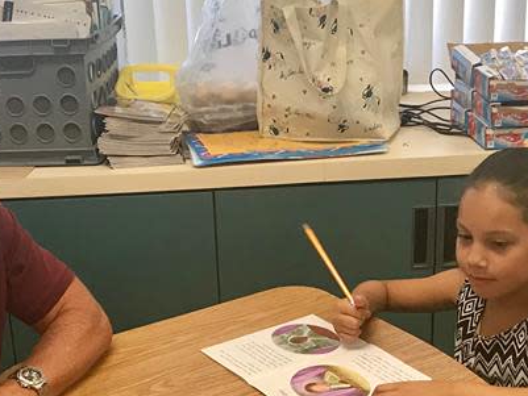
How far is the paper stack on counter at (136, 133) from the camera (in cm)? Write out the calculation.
Opposite edges: (99, 133), (184, 132)
Physical size ≈ 19.9 cm
Size in pixels = √((184 - 99)² + (133 - 132)²) = 85 px
Focal length ≈ 980 px
Distance = focal length × physical size / size in pixels = 980 × 19.9 / 85 = 229.4 cm
